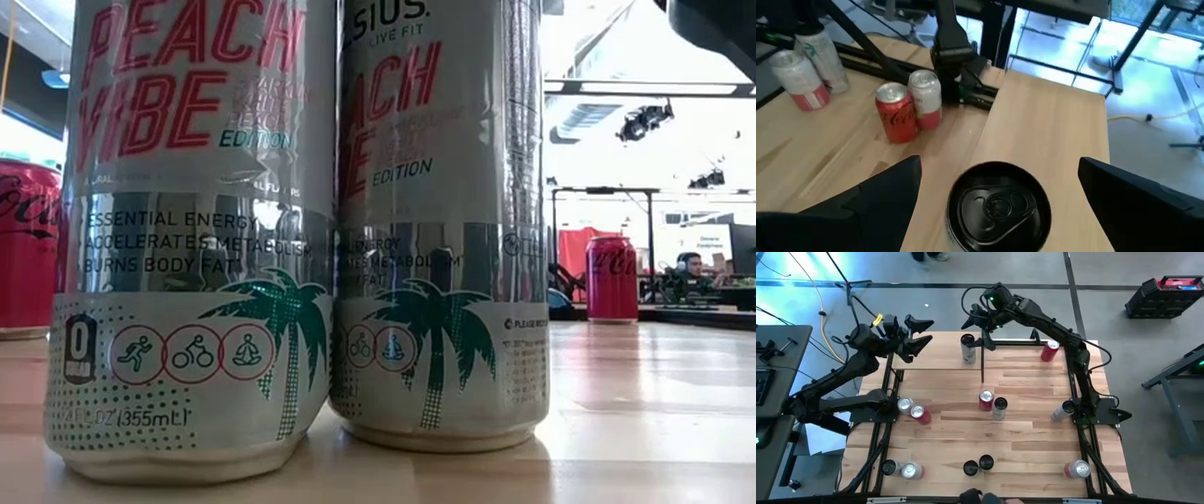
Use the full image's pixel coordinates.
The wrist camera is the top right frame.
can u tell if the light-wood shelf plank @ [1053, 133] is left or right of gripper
Right, judging by the image.
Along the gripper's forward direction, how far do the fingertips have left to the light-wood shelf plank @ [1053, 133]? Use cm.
Around 23.7 centimeters forward.
